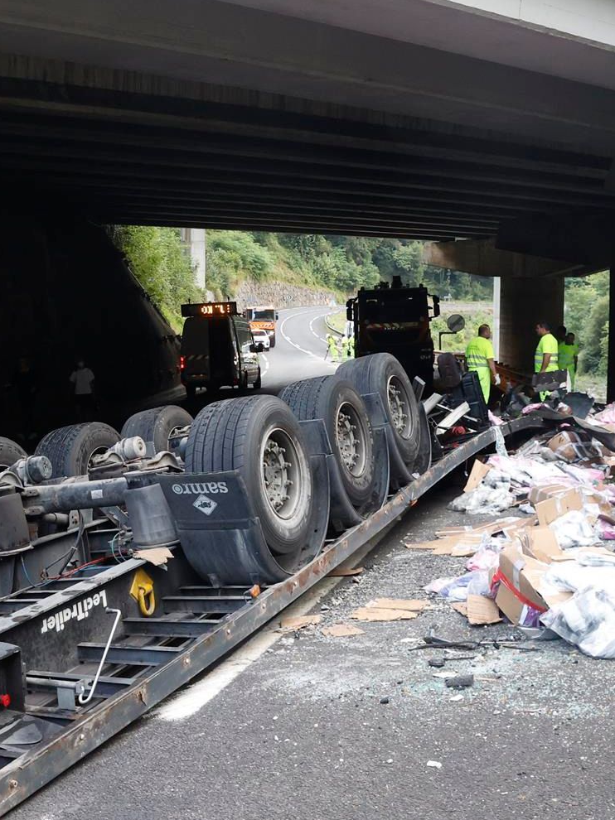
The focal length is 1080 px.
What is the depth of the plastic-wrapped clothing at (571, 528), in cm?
764.8
